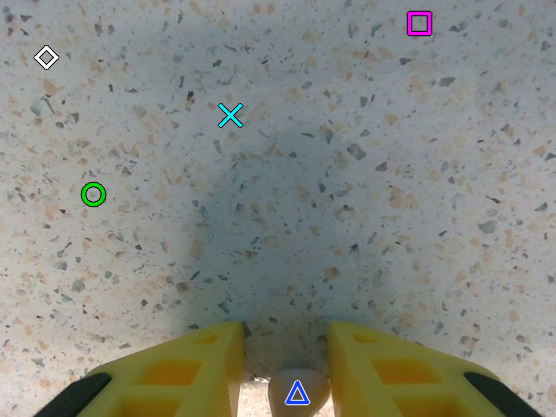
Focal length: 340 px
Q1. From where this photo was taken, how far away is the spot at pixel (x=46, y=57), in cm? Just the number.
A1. 8.6

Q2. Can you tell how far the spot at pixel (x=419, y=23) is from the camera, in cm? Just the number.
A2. 8.3

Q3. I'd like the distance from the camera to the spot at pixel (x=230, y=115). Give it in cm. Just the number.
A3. 8.7

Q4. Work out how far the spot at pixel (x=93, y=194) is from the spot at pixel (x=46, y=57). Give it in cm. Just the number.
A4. 3.6

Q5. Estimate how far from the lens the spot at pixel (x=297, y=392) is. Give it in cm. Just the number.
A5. 8.8

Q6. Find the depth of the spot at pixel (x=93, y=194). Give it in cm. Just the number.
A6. 9.0

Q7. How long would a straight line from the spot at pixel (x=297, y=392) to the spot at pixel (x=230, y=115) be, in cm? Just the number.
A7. 7.4

